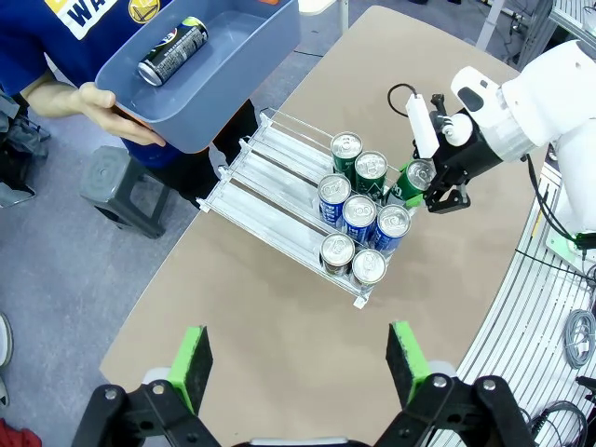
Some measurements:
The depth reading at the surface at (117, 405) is 8.0 cm.
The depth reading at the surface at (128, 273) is 159.1 cm.
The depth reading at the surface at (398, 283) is 59.7 cm.
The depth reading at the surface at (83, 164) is 182.4 cm.
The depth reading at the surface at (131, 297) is 155.1 cm.
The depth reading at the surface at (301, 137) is 70.1 cm.
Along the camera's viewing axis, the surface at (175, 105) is 45.5 cm out.
